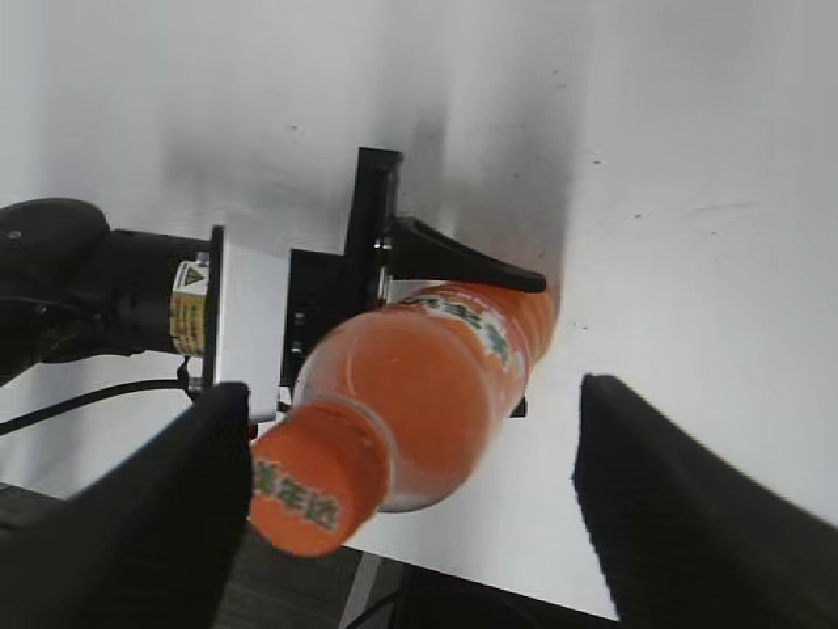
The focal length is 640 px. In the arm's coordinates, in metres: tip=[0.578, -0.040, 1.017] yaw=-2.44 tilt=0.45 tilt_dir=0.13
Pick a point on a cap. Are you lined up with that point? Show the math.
Cap: pixel (320, 481)
Where the gripper would land: (577, 256)
Gap right in the image ≈ -0.022 m
Gap up in the image ≈ -0.017 m
Image right, in the arm's axes = (cos(yaw), sin(yaw)) = (cos(-2.44), sin(-2.44)) = (-0.764, -0.645)
Image up, in the arm's axes = (-sin(yaw), cos(yaw)) = (0.645, -0.764)
Move = gap right * image right + gap up * image up = -0.022 * (-0.764, -0.645) + (-0.017) * (0.645, -0.764) = (0.006, 0.027) m
New position = tip + move = (0.578, -0.040) + (0.006, 0.027) = (0.584, -0.013) m
Length of the move = sqrt(0.006^2 + 0.027^2) = 0.028 m
Lined up (within 0.02 m)? 0.028 >= 0.02, so no
